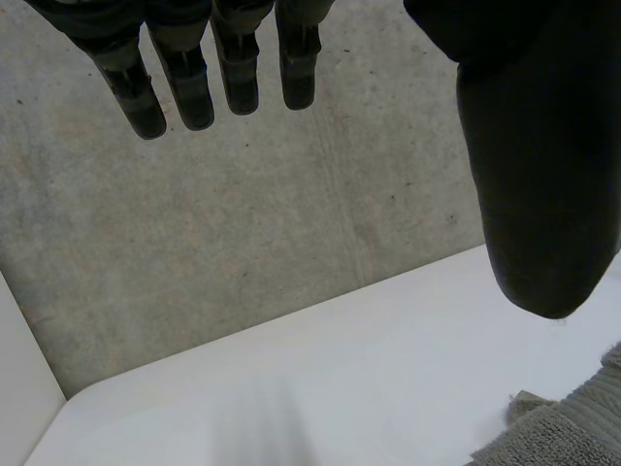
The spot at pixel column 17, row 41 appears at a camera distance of 556 mm.
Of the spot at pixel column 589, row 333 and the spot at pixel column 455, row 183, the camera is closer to the spot at pixel column 589, row 333.
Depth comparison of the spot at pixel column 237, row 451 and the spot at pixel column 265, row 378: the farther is the spot at pixel column 265, row 378.
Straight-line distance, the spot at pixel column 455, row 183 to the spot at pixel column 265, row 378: 511 mm.
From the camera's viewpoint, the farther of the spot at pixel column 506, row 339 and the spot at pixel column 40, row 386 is the spot at pixel column 40, row 386.
